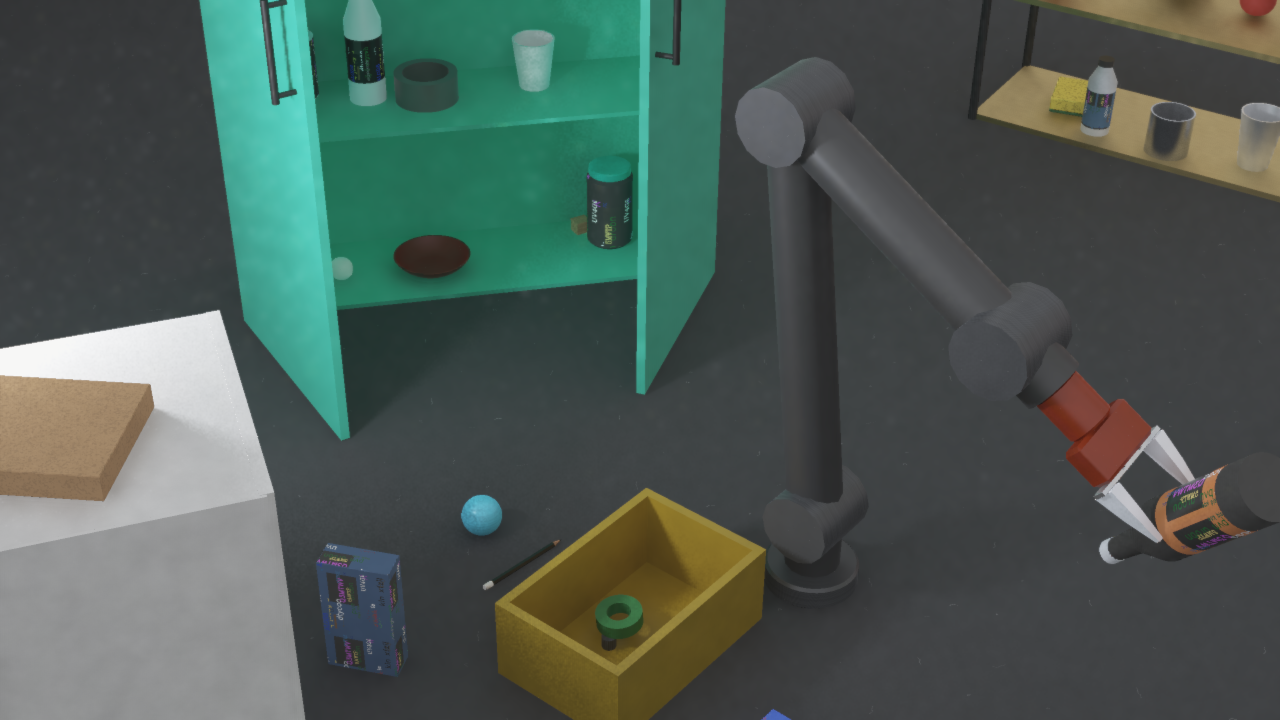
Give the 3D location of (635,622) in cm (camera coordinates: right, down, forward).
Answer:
(-0.6, 34.0, 228.7)

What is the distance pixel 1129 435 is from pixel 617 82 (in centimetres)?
127.5

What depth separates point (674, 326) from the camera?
2.876 meters

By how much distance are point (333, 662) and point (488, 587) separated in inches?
9.41

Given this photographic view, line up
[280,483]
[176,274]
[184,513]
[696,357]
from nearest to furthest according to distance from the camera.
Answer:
[184,513], [280,483], [696,357], [176,274]

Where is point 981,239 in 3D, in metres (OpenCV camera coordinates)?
(0.616, -0.217, 3.187)

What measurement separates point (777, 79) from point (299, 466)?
1006 mm

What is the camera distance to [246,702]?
5.610ft

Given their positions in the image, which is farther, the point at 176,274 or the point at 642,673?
the point at 176,274

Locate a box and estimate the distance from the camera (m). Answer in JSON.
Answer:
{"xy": [362, 609], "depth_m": 2.207}

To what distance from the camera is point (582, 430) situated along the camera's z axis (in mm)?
2700

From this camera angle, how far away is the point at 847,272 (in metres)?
3.089

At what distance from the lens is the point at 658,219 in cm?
265.7

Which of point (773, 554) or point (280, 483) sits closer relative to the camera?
point (773, 554)

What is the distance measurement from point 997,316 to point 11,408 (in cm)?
102.7

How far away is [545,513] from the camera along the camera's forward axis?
8.318ft

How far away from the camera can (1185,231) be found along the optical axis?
10.557ft

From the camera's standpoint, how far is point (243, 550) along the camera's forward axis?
5.281 feet
